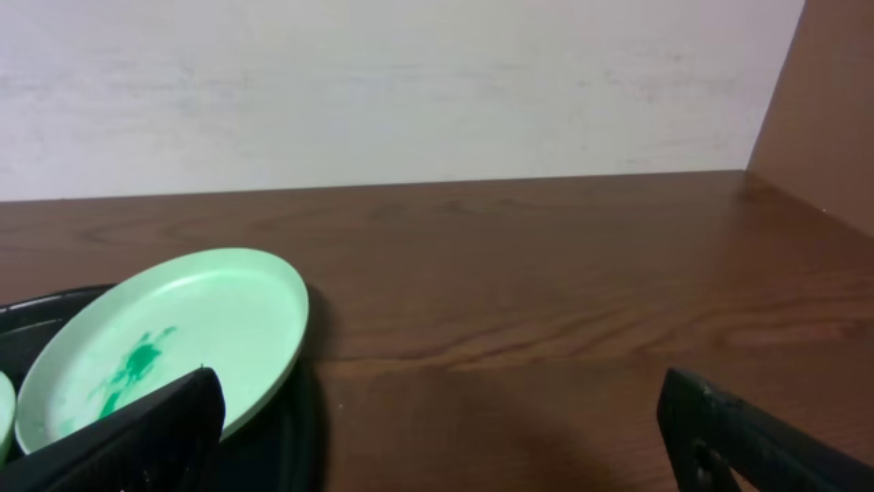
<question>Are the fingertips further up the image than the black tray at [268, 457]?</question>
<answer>Yes.</answer>
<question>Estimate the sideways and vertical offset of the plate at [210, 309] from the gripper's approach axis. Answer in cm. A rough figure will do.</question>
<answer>To line the gripper up with the plate at [210, 309] in its own frame, it should move 17 cm left and 12 cm down.</answer>
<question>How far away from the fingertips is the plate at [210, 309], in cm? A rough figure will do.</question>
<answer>The separation between the fingertips and the plate at [210, 309] measures 30 cm.</answer>
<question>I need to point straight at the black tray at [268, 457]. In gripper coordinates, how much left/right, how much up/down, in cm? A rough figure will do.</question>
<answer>In gripper coordinates, pointing the fingers straight at the black tray at [268, 457] calls for a shift of 9 cm left and 14 cm down.</answer>
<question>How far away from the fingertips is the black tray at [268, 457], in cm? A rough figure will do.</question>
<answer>The separation between the fingertips and the black tray at [268, 457] measures 20 cm.</answer>
